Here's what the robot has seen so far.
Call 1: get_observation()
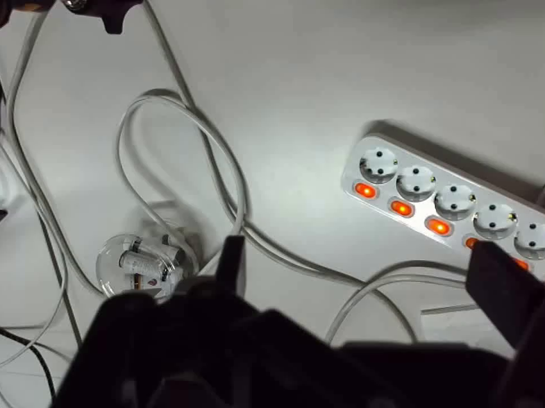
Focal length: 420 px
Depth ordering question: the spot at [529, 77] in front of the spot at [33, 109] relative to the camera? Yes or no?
yes
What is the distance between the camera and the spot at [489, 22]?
Relative to the camera, the spot at [489, 22] sits at a depth of 40.1 centimetres.
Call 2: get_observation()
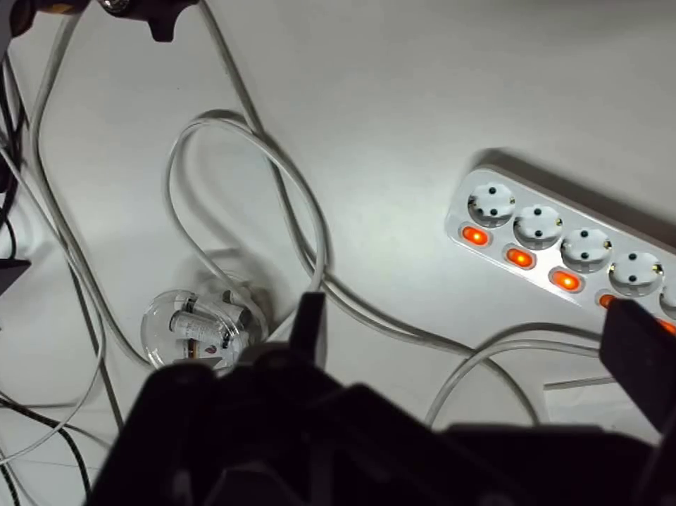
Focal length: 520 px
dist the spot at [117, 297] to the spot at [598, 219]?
Going straight from the spot at [117, 297] to the spot at [598, 219] covers 54.3 centimetres.
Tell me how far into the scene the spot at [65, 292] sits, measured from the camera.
The spot at [65, 292] is at a depth of 67.1 centimetres.
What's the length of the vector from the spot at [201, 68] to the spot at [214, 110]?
The direct distance between the spot at [201, 68] and the spot at [214, 110] works out to 4.2 centimetres.
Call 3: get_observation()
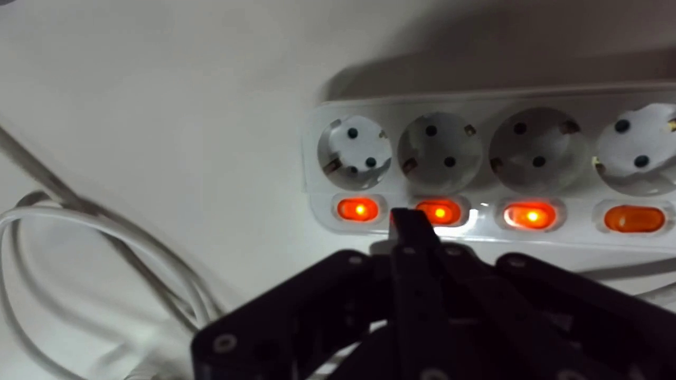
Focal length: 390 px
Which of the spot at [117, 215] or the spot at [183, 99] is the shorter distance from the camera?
Comparing the spot at [117, 215] with the spot at [183, 99], the nearer to the camera is the spot at [183, 99].
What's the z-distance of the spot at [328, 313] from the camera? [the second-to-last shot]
From the lens, the spot at [328, 313] is about 56.1 centimetres away.
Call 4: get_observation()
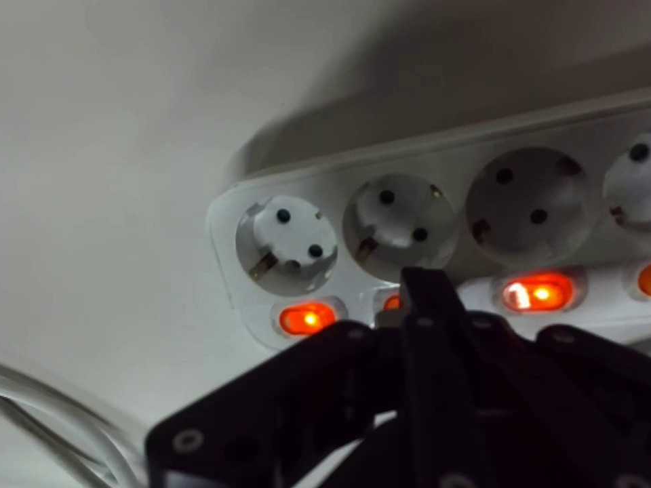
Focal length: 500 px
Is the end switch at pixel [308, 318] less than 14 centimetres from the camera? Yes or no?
no
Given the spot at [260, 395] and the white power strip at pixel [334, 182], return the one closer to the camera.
Out of the spot at [260, 395] and the white power strip at pixel [334, 182], closest to the camera is the spot at [260, 395].
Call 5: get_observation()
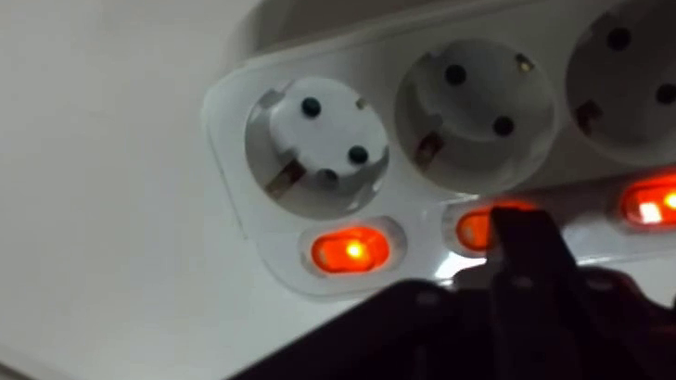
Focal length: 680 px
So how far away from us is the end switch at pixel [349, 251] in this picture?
The end switch at pixel [349, 251] has a depth from the camera of 18.9 centimetres.
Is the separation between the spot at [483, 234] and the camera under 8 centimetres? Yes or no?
no
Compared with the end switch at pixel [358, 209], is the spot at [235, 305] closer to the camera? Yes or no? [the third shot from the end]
no
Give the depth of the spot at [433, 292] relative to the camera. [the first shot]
The spot at [433, 292] is at a depth of 50.5 centimetres.
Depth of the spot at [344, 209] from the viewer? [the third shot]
Relative to the camera, the spot at [344, 209] sits at a depth of 21.0 centimetres.
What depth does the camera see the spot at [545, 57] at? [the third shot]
The spot at [545, 57] sits 20.3 centimetres from the camera.
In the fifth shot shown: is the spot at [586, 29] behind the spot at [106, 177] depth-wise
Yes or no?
no
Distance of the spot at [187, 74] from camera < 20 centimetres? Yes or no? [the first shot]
no
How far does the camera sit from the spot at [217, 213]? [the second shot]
Along the camera's viewing axis, the spot at [217, 213] is 56.7 centimetres out.
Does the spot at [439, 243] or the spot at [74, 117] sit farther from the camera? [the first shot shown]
Out of the spot at [439, 243] and the spot at [74, 117], the one further from the camera is the spot at [74, 117].
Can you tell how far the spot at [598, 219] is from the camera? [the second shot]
Along the camera's viewing axis, the spot at [598, 219] is 40.7 centimetres out.
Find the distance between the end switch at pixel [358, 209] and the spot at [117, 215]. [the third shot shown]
The distance from the end switch at pixel [358, 209] to the spot at [117, 215] is 20.3 centimetres.
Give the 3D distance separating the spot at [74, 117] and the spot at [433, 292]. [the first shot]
The straight-line distance between the spot at [74, 117] and the spot at [433, 292] is 52.0 centimetres.
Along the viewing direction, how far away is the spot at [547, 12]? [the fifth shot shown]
From where the picture was taken, the spot at [547, 12] is about 15.2 centimetres away.
